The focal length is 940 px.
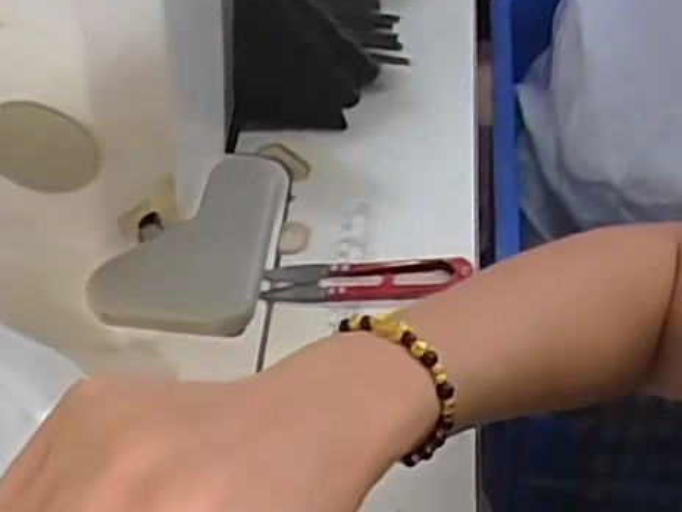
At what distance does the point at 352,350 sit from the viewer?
29.4 cm

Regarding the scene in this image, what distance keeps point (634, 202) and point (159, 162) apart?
319 millimetres

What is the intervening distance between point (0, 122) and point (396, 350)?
0.186 m

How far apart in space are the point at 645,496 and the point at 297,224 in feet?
1.437

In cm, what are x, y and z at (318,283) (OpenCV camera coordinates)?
(-1.2, 1.5, 50.4)

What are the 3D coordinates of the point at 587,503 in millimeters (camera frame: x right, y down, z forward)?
(211, 212, 793)

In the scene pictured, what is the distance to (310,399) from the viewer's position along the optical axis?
27.1 cm

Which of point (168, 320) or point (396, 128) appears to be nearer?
point (168, 320)

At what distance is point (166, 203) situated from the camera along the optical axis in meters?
0.427

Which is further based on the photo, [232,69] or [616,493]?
[616,493]

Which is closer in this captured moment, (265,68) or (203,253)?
(203,253)

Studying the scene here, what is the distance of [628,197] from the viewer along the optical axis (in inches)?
23.35

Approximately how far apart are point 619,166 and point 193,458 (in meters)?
0.444

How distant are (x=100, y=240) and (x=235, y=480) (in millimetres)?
223

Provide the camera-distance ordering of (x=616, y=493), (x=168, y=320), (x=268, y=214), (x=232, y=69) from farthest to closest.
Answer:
(x=616, y=493)
(x=232, y=69)
(x=268, y=214)
(x=168, y=320)

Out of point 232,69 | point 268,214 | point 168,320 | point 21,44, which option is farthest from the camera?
point 232,69

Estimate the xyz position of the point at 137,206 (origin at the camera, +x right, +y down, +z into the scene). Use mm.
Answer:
(-90, -22, 419)

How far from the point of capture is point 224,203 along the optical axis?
434 millimetres

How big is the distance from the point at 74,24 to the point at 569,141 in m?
0.373

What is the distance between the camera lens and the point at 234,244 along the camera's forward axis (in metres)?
0.421

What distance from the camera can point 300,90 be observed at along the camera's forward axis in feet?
1.859

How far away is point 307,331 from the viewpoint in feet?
1.641

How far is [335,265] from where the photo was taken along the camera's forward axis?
514 mm
